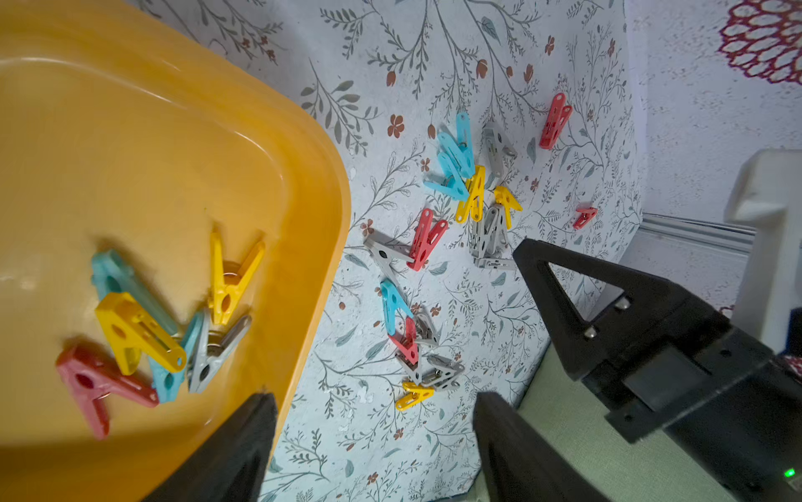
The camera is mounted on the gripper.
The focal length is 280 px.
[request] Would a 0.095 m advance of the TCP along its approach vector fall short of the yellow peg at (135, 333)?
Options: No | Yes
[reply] No
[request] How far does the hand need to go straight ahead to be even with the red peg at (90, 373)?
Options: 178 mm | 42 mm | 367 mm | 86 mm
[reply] 42 mm
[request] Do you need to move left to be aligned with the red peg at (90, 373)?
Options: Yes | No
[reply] Yes
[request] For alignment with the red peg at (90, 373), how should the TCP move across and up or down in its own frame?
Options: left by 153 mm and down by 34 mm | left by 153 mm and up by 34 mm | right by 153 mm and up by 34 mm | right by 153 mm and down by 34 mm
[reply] left by 153 mm and down by 34 mm
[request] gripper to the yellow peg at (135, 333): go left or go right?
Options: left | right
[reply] left
